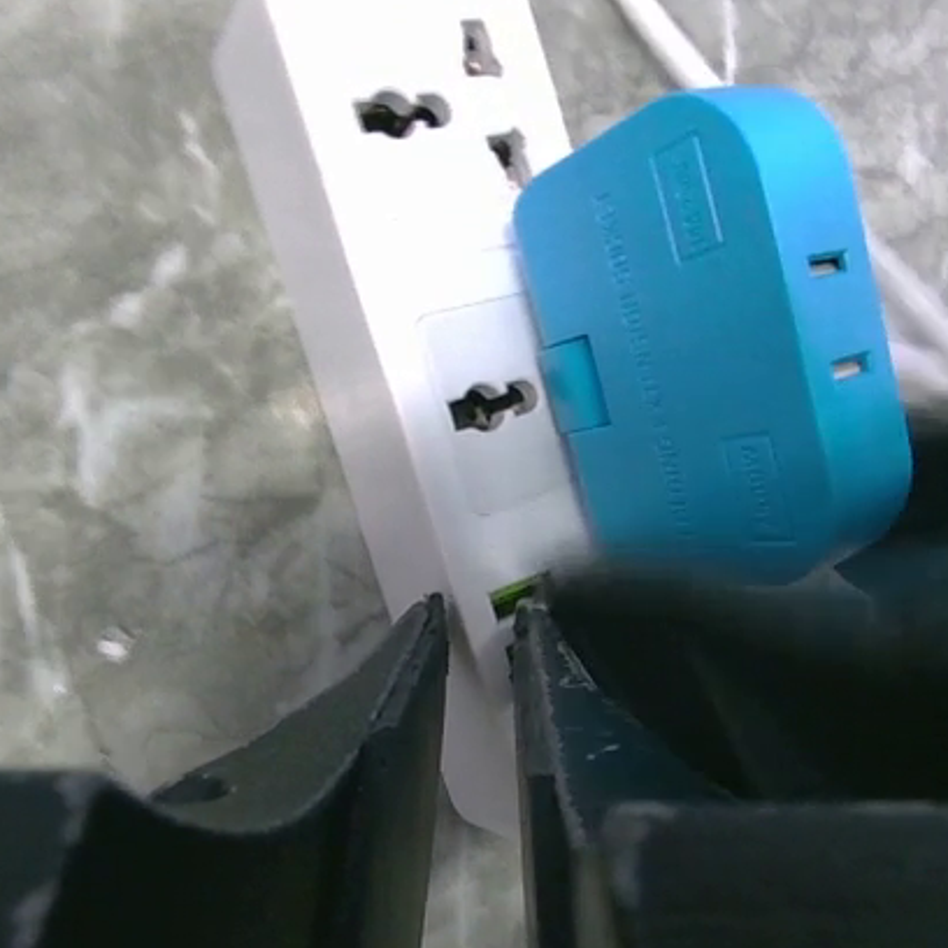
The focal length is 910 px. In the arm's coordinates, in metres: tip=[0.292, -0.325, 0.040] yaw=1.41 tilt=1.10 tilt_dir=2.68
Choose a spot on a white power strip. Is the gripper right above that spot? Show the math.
White power strip: at (349, 47)
Going straight down, the gripper lands at: (478, 625)
Error right in the image: about -0.029 m
Error up in the image: about 0.087 m
Image right, in the arm's axes = (cos(yaw), sin(yaw)) = (cos(1.41), sin(1.41)) = (0.160, 0.987)
Image up, in the arm's axes = (-sin(yaw), cos(yaw)) = (-0.987, 0.160)
Move = error right * image right + error up * image up = -0.029 * (0.160, 0.987) + 0.087 * (-0.987, 0.160) = (-0.091, -0.015) m
Goal = tip + move = (0.292, -0.325) + (-0.091, -0.015) = (0.201, -0.340) m
Distance to move = sqrt((-0.091)^2 + (-0.015)^2) = 0.092 m
Lined up (within 0.02 m)? 0.092 >= 0.02, so no
